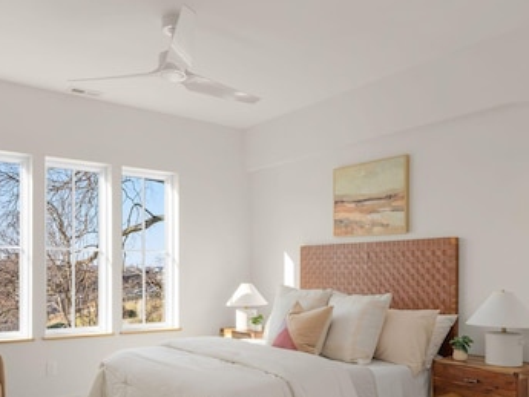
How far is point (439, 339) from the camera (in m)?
3.82
